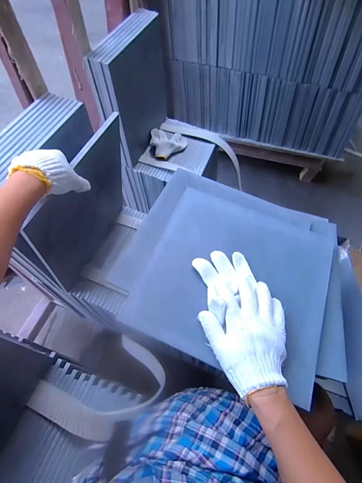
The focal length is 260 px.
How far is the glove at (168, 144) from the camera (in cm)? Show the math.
Opposite edges: (149, 143), (187, 143)
True size ≈ 13.1 cm
Size in the image = 187 - 149 = 38 px
Depth = focal length · true size / size in the image = 260 · 13.1 / 38 = 89.6 cm
